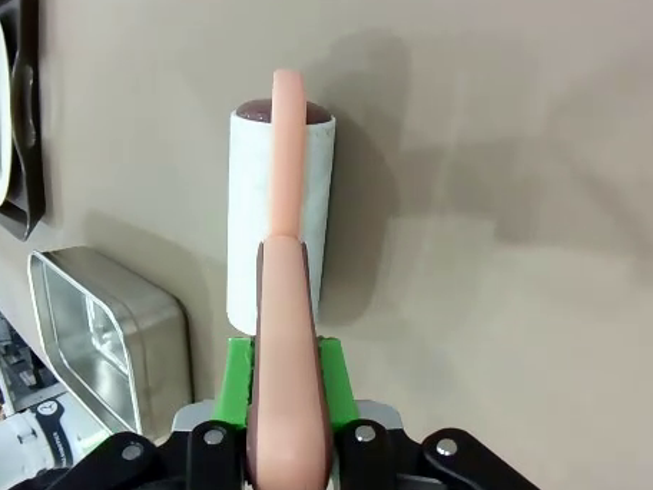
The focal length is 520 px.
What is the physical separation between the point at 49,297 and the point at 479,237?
39.1cm

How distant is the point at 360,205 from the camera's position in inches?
9.41

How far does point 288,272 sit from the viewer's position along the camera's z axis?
0.16 metres

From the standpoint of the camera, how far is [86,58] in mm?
378

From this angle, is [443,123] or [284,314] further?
[443,123]

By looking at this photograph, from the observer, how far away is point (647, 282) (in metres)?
0.16

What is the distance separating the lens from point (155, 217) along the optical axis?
1.161ft

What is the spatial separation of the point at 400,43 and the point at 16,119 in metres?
0.43

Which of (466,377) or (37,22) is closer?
(466,377)

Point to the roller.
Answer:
(254,218)

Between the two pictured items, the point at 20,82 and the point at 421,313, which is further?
the point at 20,82

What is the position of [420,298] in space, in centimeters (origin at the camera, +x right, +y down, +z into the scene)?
(4.2, 2.4, 22.9)

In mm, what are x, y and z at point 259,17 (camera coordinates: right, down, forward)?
(-34, -118, 251)

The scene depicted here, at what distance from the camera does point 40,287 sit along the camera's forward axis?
1.379 ft

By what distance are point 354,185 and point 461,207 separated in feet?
0.18

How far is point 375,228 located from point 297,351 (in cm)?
11.7

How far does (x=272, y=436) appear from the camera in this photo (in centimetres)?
10.6

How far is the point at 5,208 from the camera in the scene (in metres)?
0.57
